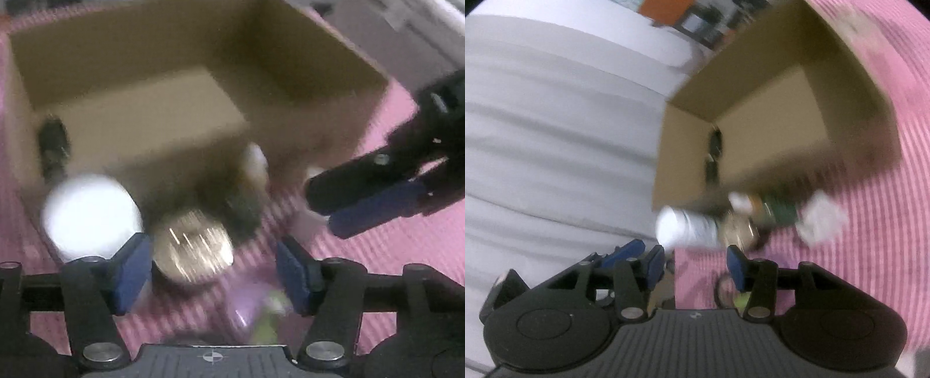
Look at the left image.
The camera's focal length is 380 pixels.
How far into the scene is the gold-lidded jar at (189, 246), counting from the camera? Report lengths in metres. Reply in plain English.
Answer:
The gold-lidded jar at (189, 246) has a depth from the camera of 0.264 m.
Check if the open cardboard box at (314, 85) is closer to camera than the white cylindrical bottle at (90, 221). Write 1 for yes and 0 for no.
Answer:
0
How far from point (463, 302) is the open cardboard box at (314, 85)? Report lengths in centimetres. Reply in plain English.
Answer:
Going straight from the open cardboard box at (314, 85) to point (463, 302) covers 35.9 cm.
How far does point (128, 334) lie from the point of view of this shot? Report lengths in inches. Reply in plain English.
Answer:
In camera coordinates, point (128, 334) has a depth of 10.4 in.
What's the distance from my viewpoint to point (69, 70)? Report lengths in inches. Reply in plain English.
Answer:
The depth of point (69, 70) is 14.4 in.
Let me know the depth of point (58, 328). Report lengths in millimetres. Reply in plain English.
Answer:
Point (58, 328) appears at a camera distance of 253 mm.
